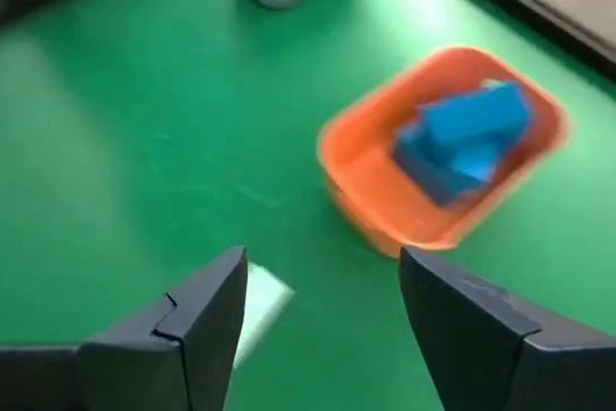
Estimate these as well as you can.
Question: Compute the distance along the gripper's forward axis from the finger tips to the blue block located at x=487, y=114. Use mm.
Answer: 135 mm

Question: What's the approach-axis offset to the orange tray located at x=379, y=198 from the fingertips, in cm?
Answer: 16.5 cm

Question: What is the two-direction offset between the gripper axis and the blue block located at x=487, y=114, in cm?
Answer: Right 10.6 cm, then up 2.7 cm

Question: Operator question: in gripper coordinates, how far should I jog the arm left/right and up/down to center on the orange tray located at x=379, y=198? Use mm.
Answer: Right 51 mm, then down 38 mm

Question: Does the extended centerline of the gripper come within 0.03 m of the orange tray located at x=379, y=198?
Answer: No

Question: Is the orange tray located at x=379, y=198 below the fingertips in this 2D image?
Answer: No

